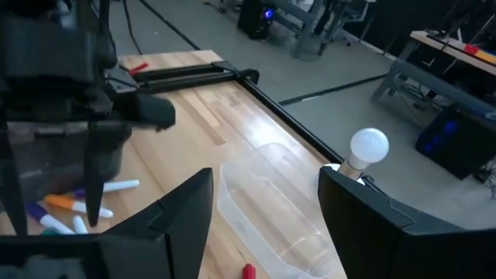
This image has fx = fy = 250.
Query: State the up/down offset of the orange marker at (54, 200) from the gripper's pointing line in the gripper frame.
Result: 141mm down
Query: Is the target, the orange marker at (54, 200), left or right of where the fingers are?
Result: Left
